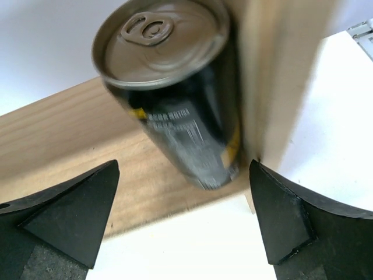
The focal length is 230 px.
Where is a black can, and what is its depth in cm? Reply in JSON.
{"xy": [174, 99], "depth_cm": 8.3}
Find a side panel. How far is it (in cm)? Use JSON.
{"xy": [279, 76], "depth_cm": 7.0}
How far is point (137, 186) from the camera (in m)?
0.217
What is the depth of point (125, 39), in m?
0.087
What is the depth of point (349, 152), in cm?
39.0
